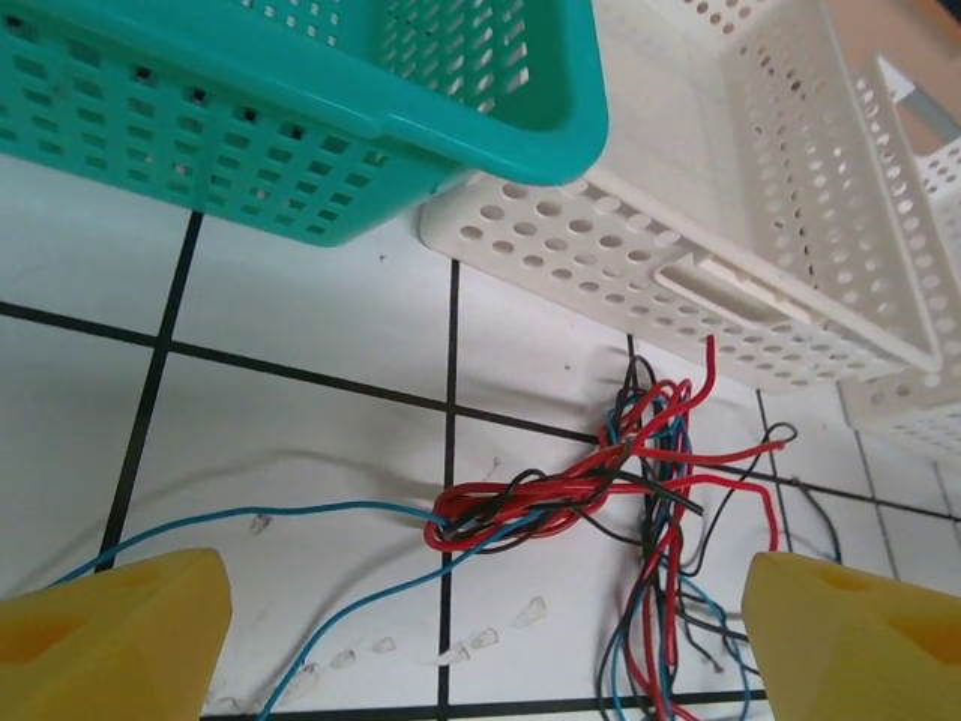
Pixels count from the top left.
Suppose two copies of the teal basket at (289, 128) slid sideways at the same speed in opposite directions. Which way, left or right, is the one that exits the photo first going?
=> Left
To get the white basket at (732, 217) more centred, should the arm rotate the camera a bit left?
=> No
